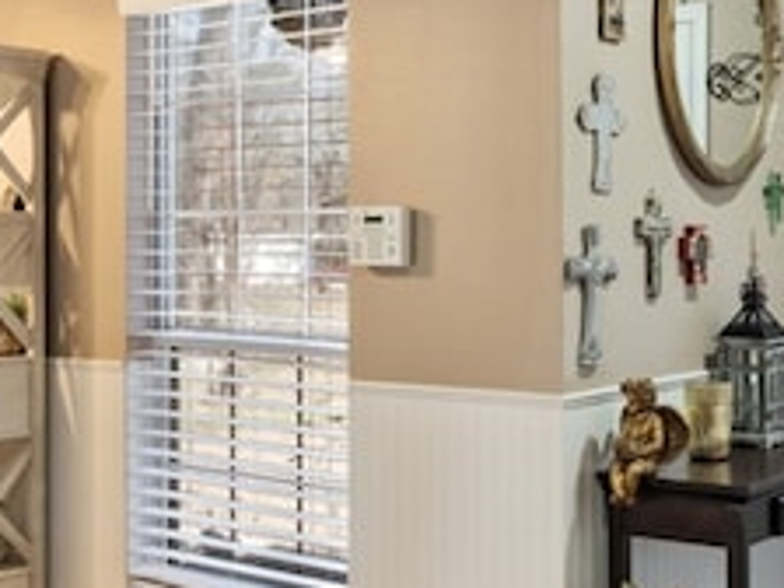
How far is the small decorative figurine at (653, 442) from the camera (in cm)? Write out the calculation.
Endpoints: (649, 378), (626, 505)
Actual size ≈ 28.6 cm
Size in pixels = √((649 − 626)² + (505 − 378)²) = 129 px
Focal length ≈ 1440 px
Distance from the camera = focal length × actual size ÷ size in pixels = 1440 × 28.6 ÷ 129 = 319.3 cm
